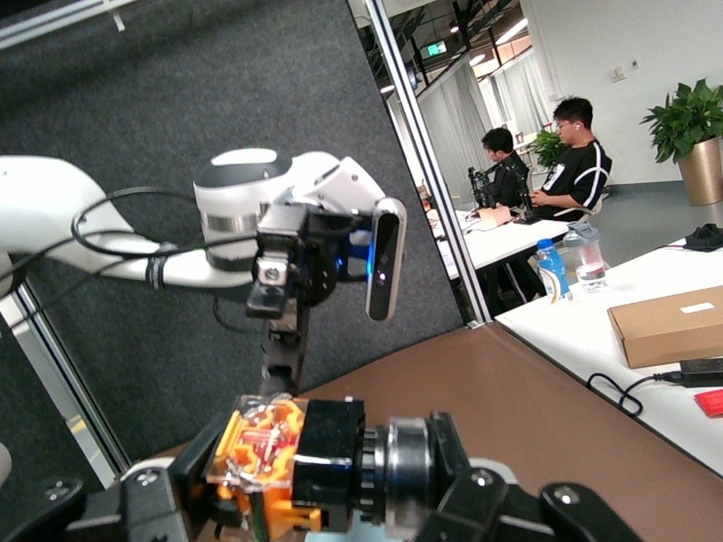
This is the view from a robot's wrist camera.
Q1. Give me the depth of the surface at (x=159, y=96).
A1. About 1.22m.

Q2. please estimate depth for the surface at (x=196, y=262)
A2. About 0.46m.

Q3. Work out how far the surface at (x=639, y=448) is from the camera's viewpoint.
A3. About 0.68m.

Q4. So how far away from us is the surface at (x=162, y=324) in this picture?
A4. About 1.30m.

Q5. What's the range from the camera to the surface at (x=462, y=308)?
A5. About 1.40m.

